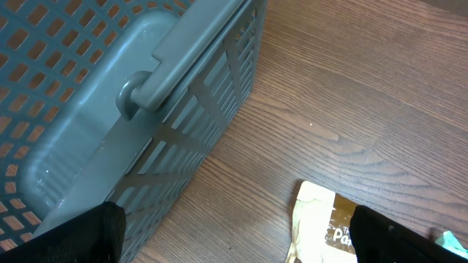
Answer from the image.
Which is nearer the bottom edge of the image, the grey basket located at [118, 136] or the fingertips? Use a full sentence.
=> The fingertips are closer to the bottom edge than the grey basket located at [118, 136].
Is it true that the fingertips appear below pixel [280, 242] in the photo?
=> No.
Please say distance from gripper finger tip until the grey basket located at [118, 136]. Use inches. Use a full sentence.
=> The gap between the jaw tips and the grey basket is about 2.7 inches.
